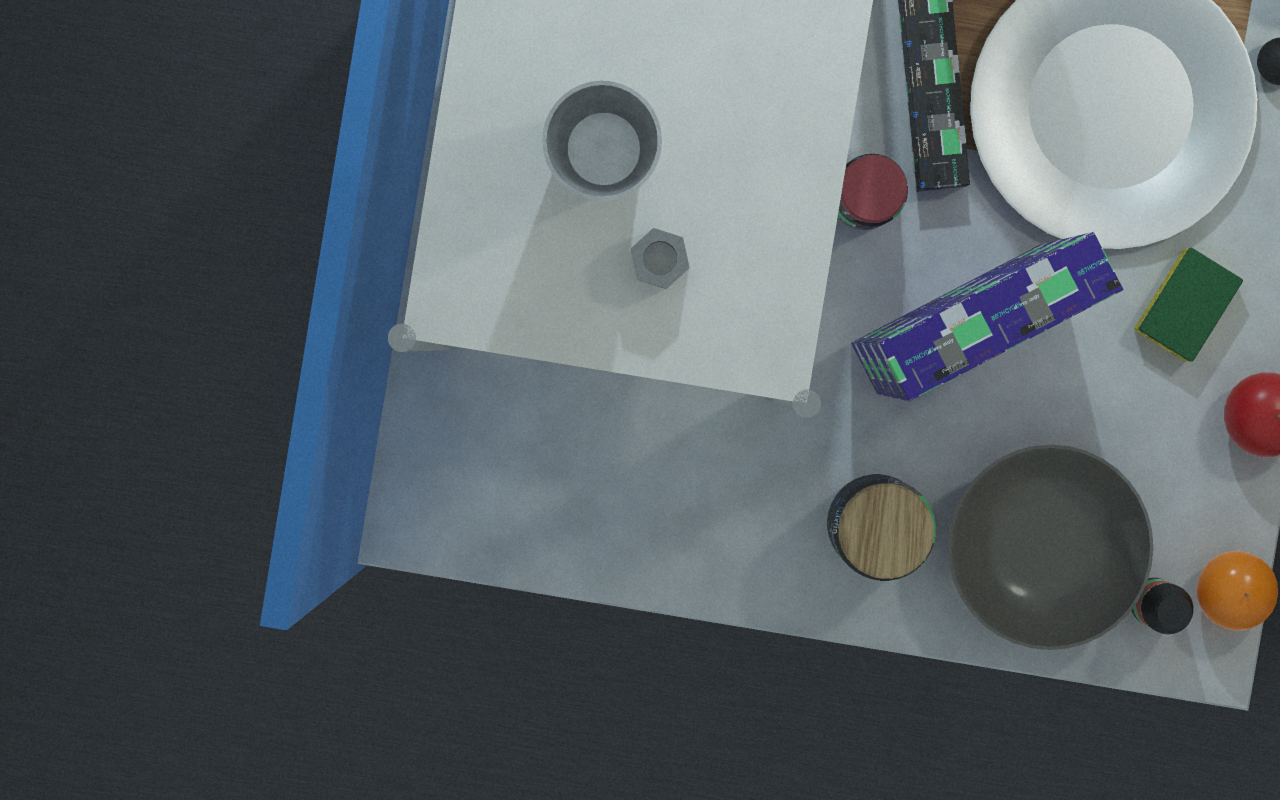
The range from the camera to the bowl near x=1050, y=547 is 234 cm.
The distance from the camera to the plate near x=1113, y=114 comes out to 233 cm.
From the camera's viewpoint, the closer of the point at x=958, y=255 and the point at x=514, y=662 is the point at x=958, y=255.
